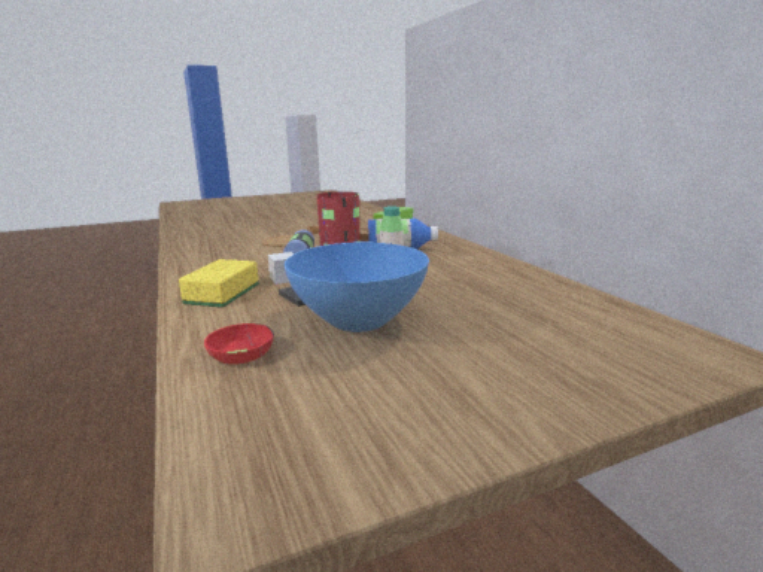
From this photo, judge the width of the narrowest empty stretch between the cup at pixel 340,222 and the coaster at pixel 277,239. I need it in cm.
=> 10.1
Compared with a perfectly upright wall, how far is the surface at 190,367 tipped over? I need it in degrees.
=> 90
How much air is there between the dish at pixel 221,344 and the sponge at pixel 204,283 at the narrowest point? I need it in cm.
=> 11.7
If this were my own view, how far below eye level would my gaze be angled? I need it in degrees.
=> 19
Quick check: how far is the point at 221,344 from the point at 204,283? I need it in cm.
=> 15.0
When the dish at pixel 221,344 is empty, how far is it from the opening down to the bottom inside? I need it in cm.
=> 1.7
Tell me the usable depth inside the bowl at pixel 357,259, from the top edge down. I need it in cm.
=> 7.9
